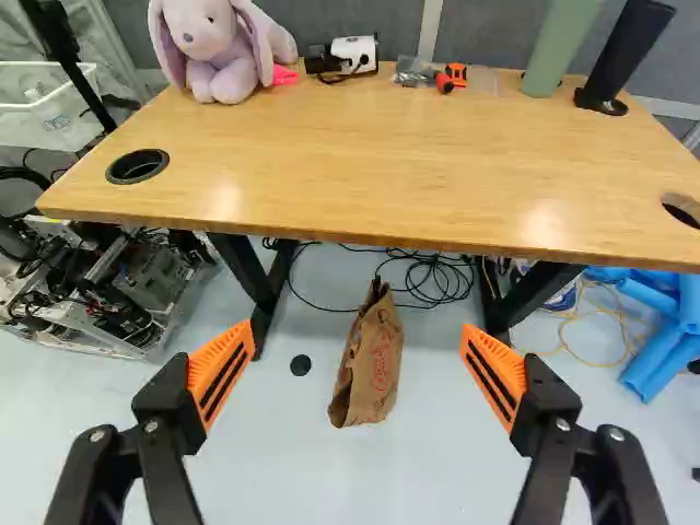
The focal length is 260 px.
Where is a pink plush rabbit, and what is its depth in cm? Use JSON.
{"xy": [212, 51], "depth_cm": 45.7}
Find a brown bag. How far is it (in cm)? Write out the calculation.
Position in the image: (370, 363)
Edges: (356, 423), (391, 296)
Apparent size = sqrt((391 - 356)^2 + (423 - 296)^2) = 132 px
Real size ≈ 33.4 cm
Distance from the camera = focal length * real size / apparent size = 260 * 33.4 / 132 = 65.8 cm
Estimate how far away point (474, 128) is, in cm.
48.1
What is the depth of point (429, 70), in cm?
62.4
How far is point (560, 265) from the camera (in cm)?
62.8
